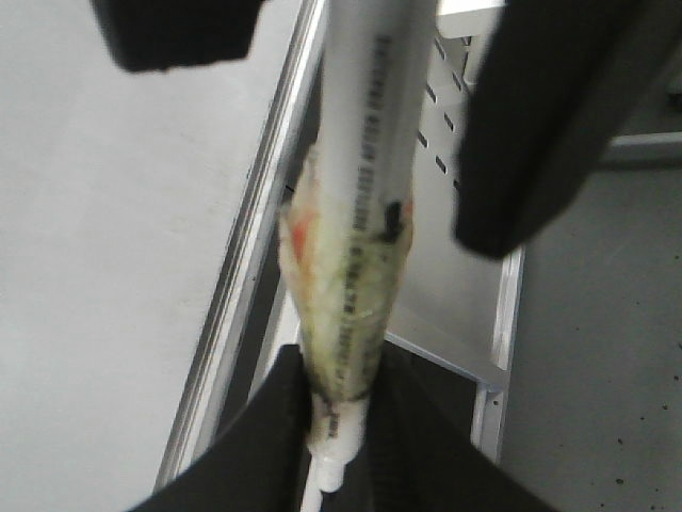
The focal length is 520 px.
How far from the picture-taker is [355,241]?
84 mm

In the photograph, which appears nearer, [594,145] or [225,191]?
[594,145]

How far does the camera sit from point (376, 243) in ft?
0.276

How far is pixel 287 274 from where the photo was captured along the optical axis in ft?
0.326

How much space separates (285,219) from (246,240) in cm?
13.0

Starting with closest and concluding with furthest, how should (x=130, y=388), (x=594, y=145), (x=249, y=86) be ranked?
(x=594, y=145) < (x=130, y=388) < (x=249, y=86)

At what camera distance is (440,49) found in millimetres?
418

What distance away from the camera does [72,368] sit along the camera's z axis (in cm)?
16.3

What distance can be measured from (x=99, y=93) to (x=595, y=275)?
2.929 ft

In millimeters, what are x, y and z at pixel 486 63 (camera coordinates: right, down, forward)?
(11, -13, 41)

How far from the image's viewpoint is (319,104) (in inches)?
10.45

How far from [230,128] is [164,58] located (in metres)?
0.152

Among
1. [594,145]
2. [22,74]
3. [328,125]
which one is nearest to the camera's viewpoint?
[594,145]

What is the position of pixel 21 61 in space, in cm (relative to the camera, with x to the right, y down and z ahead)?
(-8.9, -4.8, 14.8)

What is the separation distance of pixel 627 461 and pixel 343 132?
88.3 centimetres

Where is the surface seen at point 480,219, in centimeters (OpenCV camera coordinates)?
(1.3, -0.2, 5.1)

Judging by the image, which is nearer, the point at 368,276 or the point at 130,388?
the point at 368,276

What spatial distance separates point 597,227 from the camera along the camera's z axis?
0.925 meters

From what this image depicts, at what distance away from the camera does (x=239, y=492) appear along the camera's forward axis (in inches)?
2.49

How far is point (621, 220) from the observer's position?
2.990ft

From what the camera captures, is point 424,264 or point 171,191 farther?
point 424,264

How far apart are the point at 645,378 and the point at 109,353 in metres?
0.841
